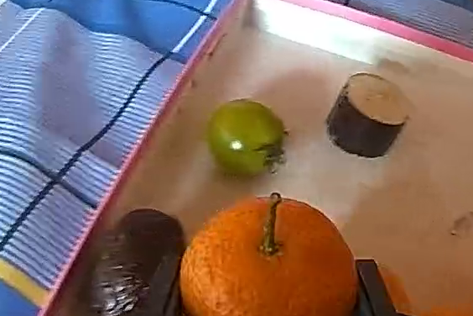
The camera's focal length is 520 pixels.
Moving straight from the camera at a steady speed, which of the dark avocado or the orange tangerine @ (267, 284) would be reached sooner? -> the orange tangerine
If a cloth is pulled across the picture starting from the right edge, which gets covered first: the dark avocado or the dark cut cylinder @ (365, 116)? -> the dark cut cylinder
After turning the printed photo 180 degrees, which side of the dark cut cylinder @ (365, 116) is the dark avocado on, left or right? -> right
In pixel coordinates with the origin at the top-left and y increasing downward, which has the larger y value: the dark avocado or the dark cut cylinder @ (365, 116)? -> the dark avocado
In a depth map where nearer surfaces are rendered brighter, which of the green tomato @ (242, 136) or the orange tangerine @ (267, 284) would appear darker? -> the green tomato
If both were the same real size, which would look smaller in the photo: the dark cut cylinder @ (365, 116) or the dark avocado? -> the dark cut cylinder
